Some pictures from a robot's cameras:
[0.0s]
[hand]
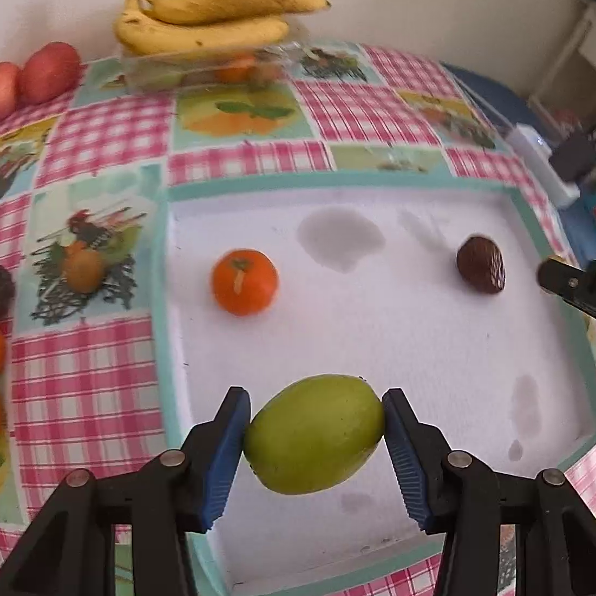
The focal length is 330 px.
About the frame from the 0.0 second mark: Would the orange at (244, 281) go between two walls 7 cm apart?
Yes
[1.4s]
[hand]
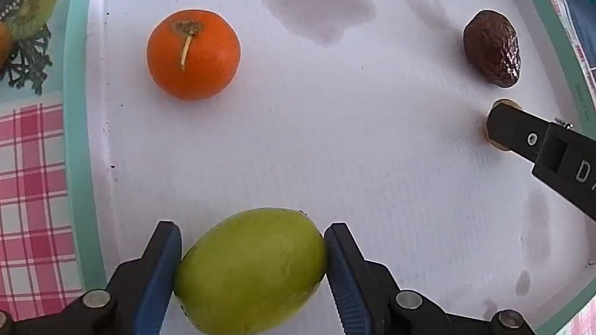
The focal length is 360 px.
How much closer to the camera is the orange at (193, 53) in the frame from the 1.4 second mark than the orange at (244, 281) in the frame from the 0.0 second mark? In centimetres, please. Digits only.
3.9
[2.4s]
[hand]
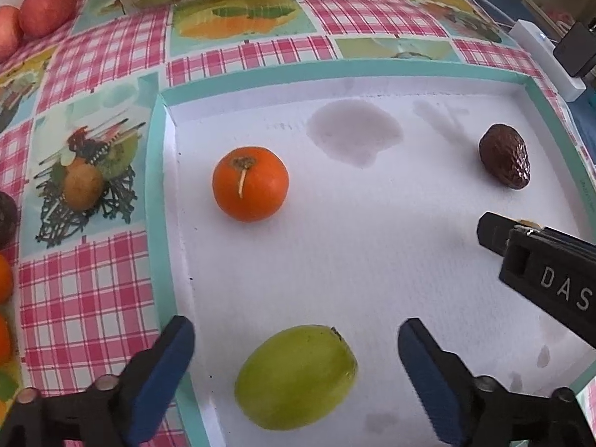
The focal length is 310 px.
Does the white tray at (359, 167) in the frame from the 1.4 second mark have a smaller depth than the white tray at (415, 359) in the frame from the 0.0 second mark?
Yes
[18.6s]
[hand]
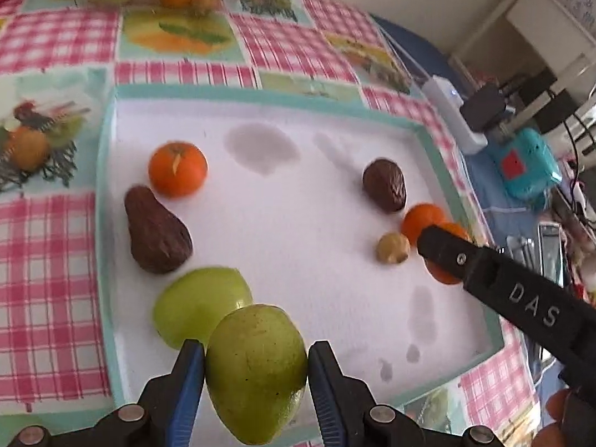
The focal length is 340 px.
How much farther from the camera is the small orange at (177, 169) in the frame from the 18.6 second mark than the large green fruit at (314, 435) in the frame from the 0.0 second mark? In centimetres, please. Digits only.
9.3
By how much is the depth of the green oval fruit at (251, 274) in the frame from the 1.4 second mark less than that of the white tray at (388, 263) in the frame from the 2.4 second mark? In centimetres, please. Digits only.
5.8
